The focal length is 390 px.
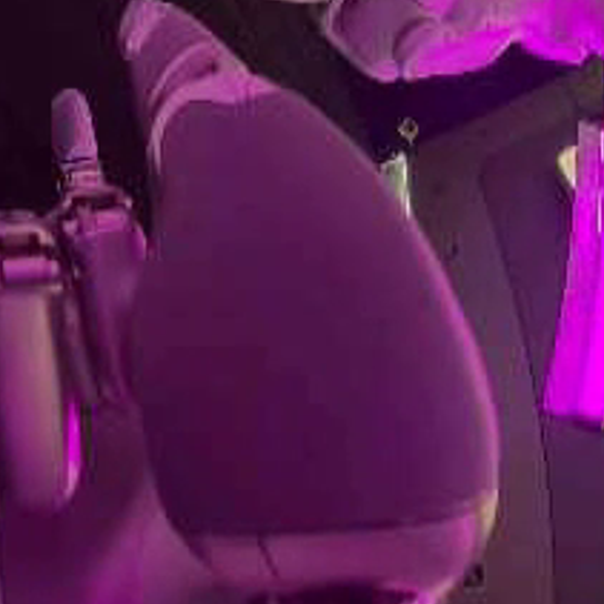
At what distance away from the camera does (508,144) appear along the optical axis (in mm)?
2175

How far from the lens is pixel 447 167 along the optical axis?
234.3cm

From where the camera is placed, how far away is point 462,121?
2419mm

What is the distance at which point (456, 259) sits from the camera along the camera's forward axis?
78.91 inches

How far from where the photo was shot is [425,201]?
2.306 meters

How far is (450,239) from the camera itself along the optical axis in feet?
6.841
